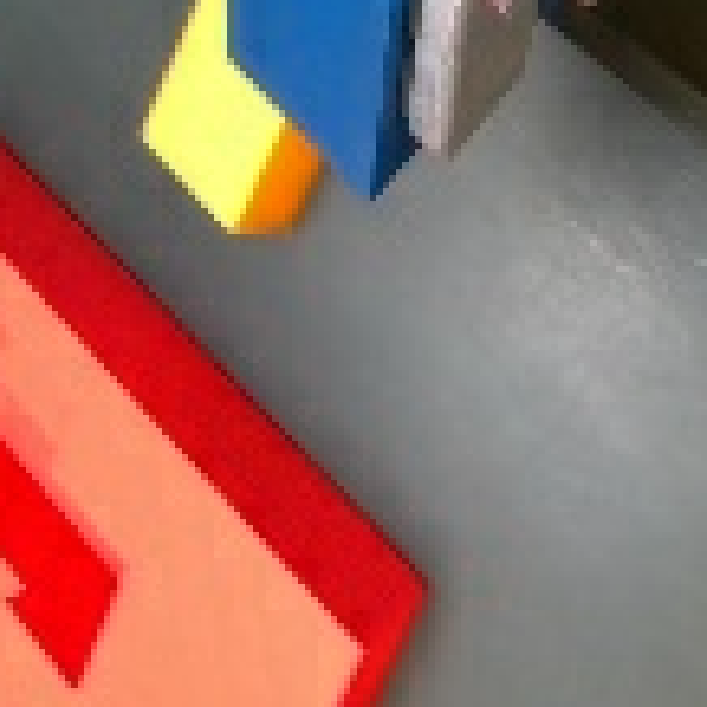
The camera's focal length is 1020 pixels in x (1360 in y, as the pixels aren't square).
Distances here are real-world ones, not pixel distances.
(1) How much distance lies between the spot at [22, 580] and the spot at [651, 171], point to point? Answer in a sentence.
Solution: I'd say 204 mm.
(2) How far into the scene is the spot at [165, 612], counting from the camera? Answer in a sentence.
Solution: I'd say 277 mm.
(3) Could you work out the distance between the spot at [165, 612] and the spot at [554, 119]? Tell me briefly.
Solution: Roughly 146 mm in a straight line.
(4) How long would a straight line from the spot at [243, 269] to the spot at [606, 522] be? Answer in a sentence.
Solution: That's roughly 122 mm.
